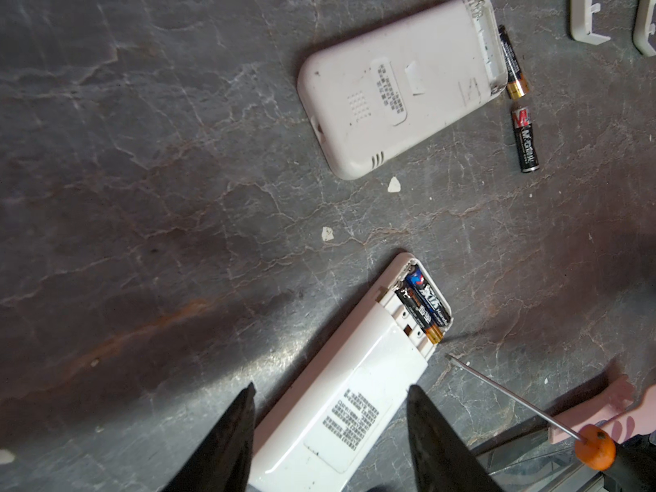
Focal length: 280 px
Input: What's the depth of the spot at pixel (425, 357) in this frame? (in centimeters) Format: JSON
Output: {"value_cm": 15.3}
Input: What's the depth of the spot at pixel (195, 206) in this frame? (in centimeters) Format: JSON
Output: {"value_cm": 11.7}
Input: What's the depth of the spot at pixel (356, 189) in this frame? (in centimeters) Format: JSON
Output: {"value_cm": 14.7}
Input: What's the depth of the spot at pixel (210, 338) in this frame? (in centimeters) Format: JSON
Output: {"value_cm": 12.3}
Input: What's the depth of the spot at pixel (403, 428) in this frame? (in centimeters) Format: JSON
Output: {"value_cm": 17.1}
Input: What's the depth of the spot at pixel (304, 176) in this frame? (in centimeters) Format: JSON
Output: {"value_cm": 13.5}
